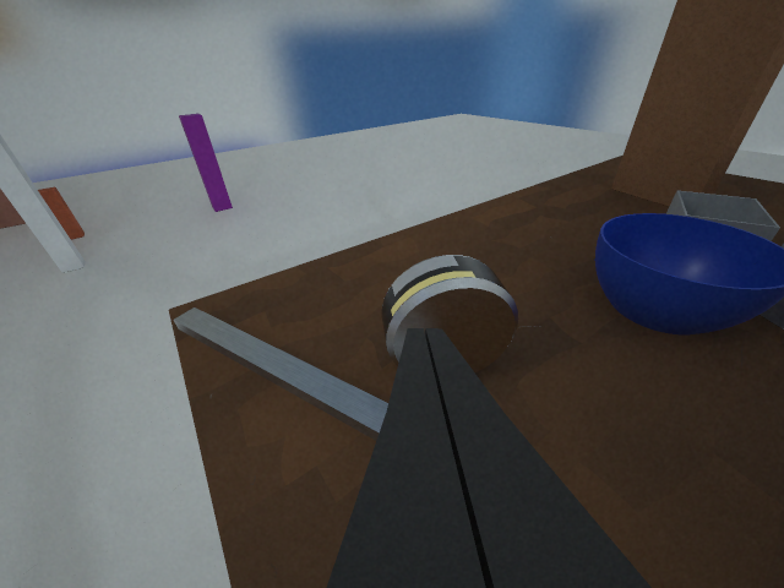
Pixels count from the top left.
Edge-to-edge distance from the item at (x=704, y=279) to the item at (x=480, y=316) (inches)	3.9
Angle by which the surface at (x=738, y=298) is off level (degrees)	87
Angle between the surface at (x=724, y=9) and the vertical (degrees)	0
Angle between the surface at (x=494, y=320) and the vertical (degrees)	0
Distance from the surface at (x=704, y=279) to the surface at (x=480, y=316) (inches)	9.5
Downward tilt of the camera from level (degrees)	36
